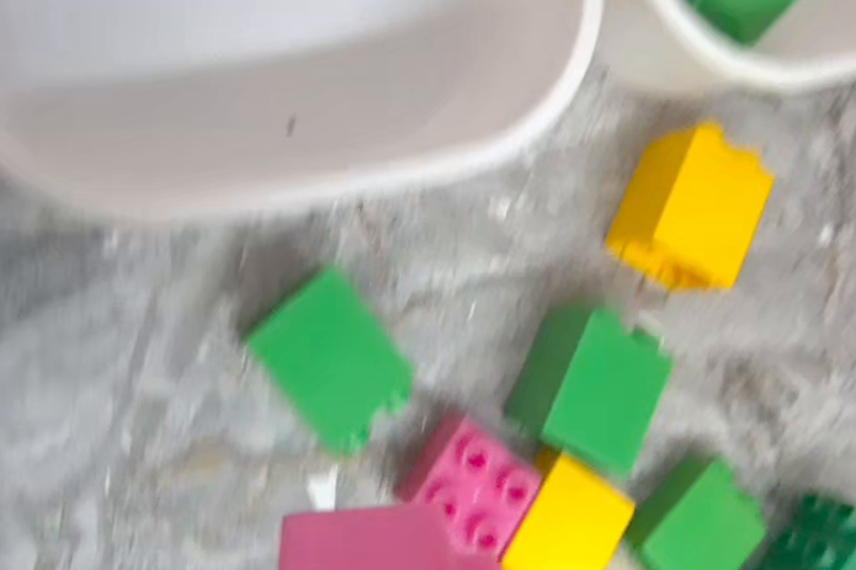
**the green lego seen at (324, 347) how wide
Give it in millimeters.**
Looks like 31 millimeters.

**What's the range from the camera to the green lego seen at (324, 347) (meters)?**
About 0.228 meters from the camera.

